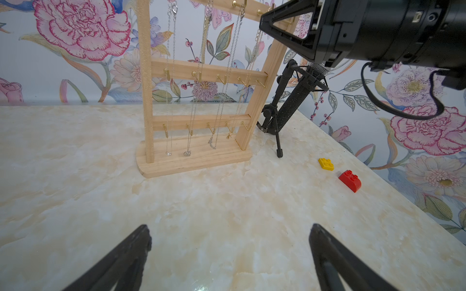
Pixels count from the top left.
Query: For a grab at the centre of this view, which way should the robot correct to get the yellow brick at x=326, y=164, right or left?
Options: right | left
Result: right
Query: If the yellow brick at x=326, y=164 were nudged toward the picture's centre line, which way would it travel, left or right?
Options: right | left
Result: left
